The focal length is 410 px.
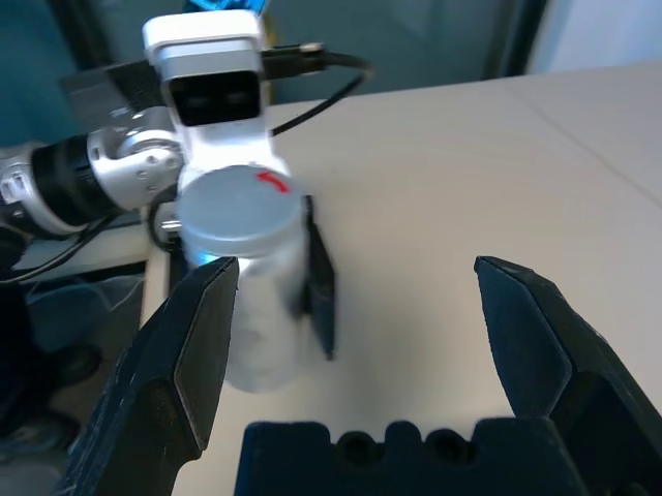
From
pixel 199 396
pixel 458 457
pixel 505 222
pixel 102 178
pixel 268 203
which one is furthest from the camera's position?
pixel 505 222

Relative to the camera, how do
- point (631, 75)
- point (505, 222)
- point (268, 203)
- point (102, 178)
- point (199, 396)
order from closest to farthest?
point (199, 396)
point (268, 203)
point (102, 178)
point (505, 222)
point (631, 75)

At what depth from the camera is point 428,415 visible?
11.85 inches

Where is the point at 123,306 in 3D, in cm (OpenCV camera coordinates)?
(-61.6, 17.8, 124.2)

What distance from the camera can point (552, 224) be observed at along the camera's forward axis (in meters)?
0.454

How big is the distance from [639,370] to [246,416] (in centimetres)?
31.1

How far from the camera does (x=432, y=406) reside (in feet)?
1.006

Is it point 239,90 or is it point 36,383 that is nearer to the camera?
point 239,90

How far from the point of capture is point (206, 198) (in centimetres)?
16.1

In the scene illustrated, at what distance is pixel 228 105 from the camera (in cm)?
18.7

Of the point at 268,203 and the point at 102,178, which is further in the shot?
the point at 102,178

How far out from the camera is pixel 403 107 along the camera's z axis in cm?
68.5

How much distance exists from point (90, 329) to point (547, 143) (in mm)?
1234

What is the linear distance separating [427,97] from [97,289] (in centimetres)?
114.5

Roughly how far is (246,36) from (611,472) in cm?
18.4

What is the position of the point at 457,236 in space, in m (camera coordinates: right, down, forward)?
(0.145, -0.013, 0.445)

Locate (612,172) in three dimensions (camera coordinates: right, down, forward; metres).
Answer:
(0.375, -0.100, 0.526)

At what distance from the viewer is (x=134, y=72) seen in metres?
0.689

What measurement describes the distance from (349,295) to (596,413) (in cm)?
31.5

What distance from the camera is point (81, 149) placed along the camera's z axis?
9.96 inches

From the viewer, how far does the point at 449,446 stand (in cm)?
6.2

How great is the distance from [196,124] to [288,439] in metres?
0.169
